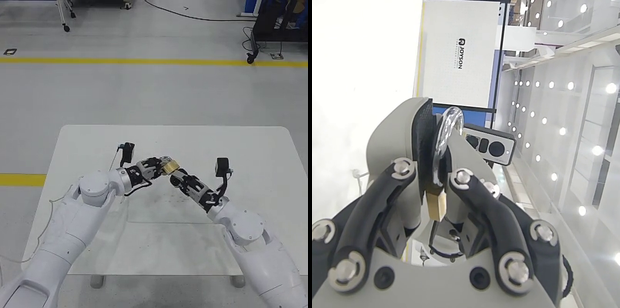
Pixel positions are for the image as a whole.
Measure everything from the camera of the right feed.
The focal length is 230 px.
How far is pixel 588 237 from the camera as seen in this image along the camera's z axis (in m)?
5.650

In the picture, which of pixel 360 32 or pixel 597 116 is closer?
pixel 360 32

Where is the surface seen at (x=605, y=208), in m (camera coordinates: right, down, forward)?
(2.963, 1.141, 5.234)

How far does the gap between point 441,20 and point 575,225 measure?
5596 millimetres

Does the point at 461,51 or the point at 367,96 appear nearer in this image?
the point at 367,96

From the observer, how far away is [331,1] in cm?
20.0

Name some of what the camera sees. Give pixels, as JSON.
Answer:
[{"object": "silver shackle", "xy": [445, 137]}]

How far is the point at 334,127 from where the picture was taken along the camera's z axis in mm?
263

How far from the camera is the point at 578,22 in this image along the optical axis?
5591 mm

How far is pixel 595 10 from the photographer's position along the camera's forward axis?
5015 millimetres

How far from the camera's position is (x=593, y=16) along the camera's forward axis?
16.702 ft

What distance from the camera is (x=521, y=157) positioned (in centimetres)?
774.2

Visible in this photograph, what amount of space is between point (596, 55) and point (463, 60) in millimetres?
4217

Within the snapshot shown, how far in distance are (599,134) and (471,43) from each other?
3.998 m

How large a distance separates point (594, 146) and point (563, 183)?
53.61 inches

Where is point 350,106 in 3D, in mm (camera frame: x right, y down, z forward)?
(-162, -64, 291)

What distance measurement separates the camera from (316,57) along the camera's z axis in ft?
0.655

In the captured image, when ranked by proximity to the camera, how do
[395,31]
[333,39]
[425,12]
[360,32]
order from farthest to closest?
[425,12] > [395,31] > [360,32] > [333,39]
